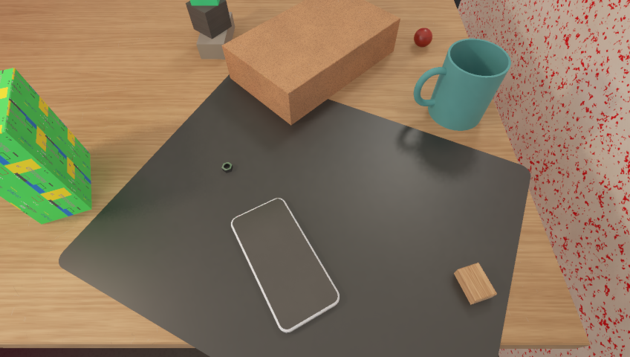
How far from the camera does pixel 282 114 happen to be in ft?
1.761

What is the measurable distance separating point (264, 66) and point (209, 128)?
0.126 meters

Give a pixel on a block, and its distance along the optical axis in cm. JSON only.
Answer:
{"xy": [475, 283], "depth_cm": 38.6}

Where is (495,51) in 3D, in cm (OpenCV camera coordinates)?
(25.2, -17.6, 48.7)

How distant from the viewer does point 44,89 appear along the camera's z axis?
23.06 inches

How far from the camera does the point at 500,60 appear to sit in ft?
1.590

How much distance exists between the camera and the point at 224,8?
0.597m

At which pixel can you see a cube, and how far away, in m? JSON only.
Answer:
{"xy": [209, 18], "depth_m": 0.583}

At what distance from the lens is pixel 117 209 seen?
1.503ft

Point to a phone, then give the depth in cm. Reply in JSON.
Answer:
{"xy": [284, 265], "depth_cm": 40.7}

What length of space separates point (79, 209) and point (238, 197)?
202mm

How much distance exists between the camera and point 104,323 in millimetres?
380

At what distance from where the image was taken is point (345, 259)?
418mm

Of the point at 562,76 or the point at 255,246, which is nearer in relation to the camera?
the point at 255,246

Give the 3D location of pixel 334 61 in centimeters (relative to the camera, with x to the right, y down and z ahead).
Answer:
(2.9, -17.4, 52.1)

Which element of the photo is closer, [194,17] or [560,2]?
[194,17]

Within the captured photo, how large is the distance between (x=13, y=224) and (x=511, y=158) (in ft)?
2.216

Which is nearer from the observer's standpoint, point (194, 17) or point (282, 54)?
point (282, 54)

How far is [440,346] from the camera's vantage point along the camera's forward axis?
366mm

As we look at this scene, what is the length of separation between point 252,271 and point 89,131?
0.348m

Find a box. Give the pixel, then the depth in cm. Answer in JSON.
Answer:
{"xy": [310, 53], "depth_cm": 53.2}
